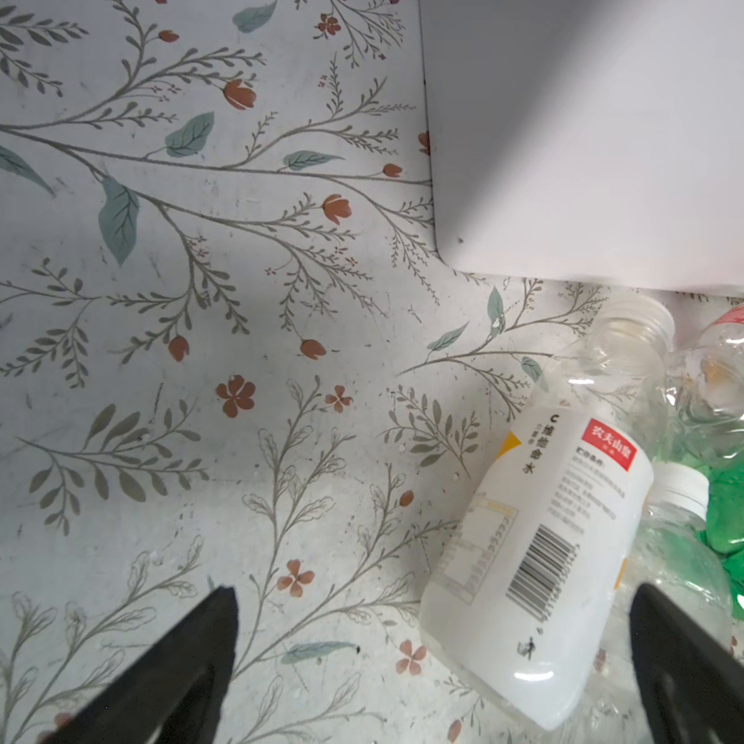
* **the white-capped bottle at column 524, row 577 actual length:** 182 millimeters
